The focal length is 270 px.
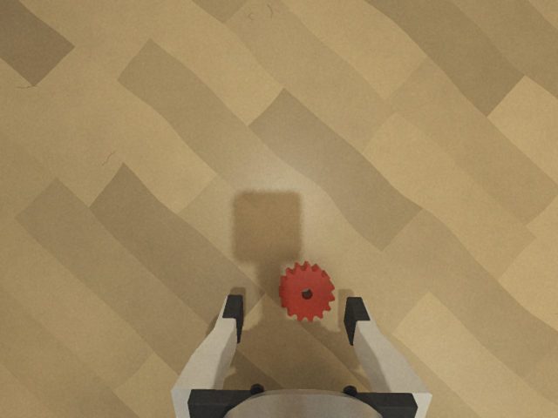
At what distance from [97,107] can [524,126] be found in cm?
29.4

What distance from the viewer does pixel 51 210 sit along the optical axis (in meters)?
0.18

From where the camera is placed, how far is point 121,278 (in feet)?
0.61

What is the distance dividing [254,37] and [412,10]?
0.363 ft

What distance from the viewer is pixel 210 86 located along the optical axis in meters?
0.18

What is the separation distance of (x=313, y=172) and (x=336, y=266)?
0.216 feet

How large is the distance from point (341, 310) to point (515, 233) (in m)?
0.13

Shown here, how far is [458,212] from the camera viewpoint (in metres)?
0.19

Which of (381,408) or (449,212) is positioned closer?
(381,408)

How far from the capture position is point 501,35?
186 mm

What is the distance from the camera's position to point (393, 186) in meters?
0.19

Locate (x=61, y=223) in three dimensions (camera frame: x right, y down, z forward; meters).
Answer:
(-0.148, 0.010, 0.184)

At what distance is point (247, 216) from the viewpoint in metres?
0.18

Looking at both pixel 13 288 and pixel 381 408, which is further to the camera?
pixel 13 288

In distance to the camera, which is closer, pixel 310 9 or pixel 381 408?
pixel 381 408

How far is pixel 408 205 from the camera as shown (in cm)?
18.6

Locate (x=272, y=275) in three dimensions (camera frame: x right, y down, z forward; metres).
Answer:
(-0.004, 0.046, 0.185)
